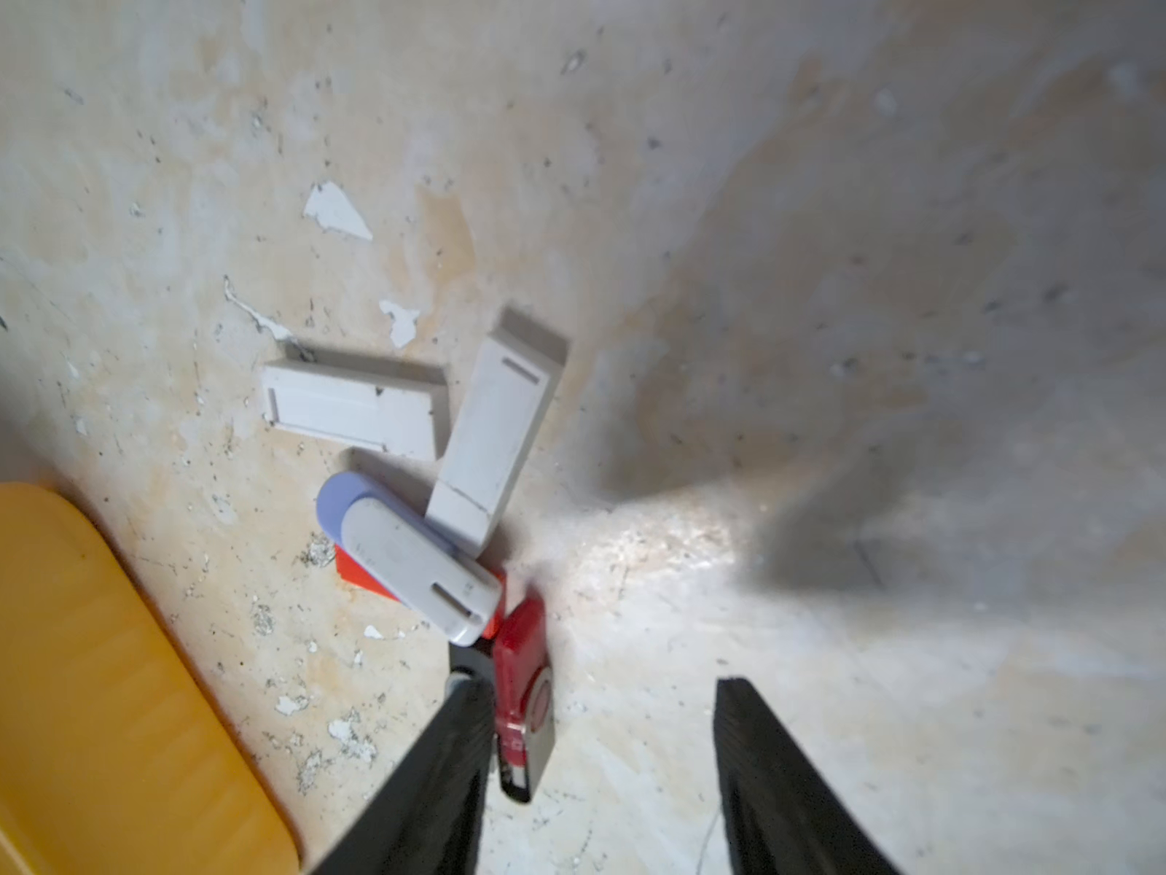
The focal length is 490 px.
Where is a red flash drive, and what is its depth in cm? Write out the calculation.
Pixel: (519, 648)
Edge pixels: (519, 603), (528, 800)
Apparent size = √((528 − 519)² + (800 − 603)²) = 197 px
Real size ≈ 5.4 cm
Depth = focal length × real size ÷ apparent size = 490 × 5.4 ÷ 197 = 13.4 cm
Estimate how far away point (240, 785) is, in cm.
21.5
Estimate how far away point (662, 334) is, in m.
0.102
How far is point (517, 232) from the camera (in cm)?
10.6
